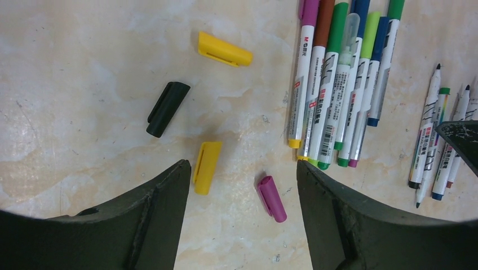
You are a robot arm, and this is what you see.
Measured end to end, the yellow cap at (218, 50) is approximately 4.0 cm.
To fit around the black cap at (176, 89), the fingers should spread 1.4 cm.
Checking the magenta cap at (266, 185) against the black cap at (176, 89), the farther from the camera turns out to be the magenta cap.
